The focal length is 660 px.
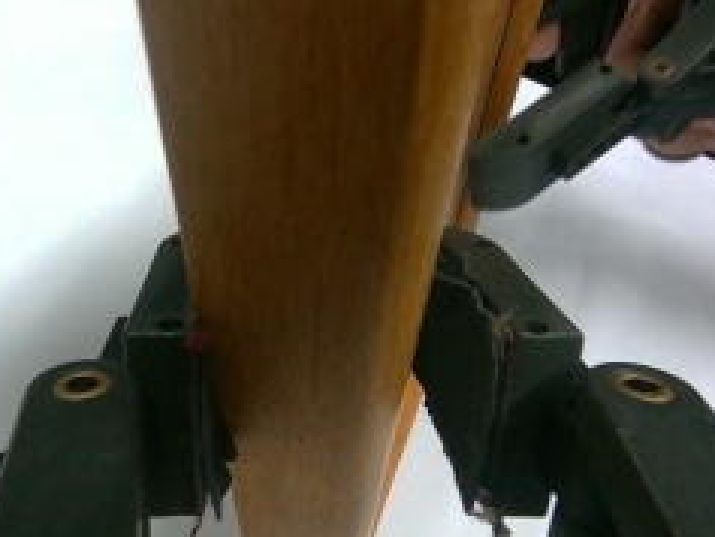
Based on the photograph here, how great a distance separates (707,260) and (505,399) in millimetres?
312

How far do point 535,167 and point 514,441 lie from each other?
0.097m

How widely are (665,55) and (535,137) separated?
35 mm

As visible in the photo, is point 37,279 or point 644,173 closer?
point 37,279

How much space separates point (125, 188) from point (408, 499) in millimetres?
154

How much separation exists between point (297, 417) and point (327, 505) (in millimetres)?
20

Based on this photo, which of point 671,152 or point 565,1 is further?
point 671,152

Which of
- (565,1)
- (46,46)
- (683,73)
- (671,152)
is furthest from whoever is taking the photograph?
(46,46)

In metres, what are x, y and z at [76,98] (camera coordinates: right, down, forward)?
(-0.126, -0.077, 0.279)

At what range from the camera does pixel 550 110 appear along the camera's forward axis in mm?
158

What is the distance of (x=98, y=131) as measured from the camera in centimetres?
26.8

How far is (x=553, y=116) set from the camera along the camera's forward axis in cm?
15.7

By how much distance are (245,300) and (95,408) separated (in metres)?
0.019

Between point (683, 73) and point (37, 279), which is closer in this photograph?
point (683, 73)

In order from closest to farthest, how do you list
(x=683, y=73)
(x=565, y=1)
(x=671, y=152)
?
(x=683, y=73) < (x=565, y=1) < (x=671, y=152)

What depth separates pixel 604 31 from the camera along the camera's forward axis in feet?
0.687

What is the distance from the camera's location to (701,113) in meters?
0.172

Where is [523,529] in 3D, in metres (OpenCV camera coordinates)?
(0.048, 0.077, 0.201)

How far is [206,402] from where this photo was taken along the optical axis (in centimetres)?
7.9

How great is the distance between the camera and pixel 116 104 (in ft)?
0.939

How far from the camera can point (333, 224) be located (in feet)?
0.192

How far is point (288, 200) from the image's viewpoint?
5.8cm

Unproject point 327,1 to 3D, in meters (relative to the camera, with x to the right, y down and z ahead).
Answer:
(-0.002, -0.018, 0.044)
